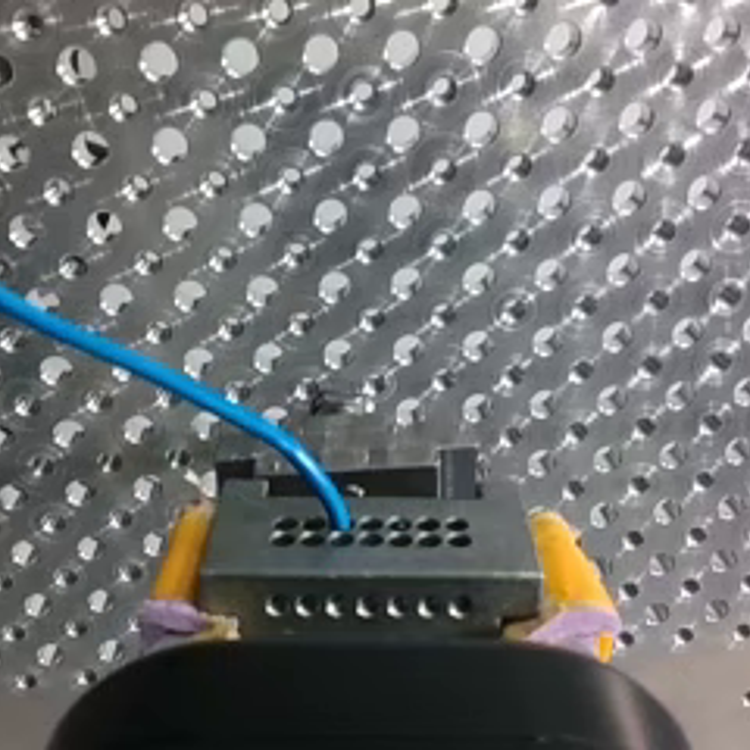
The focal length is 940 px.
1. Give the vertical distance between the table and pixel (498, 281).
Relative to the table, the height of pixel (498, 281) is 0.0 centimetres.
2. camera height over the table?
The lens's height over the table is 24.8 centimetres.
